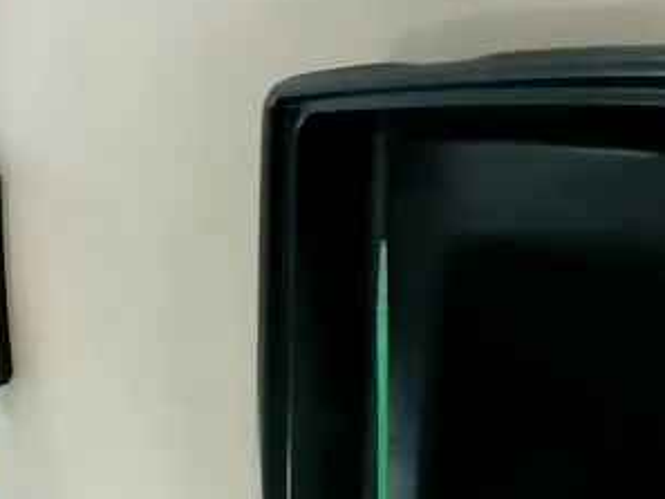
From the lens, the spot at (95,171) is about 0.402m away.
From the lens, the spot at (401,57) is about 0.211m away.
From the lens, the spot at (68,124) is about 0.435m away.
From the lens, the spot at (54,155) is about 0.458m away.
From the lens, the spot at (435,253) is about 0.201m away.
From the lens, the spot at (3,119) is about 0.563m away.
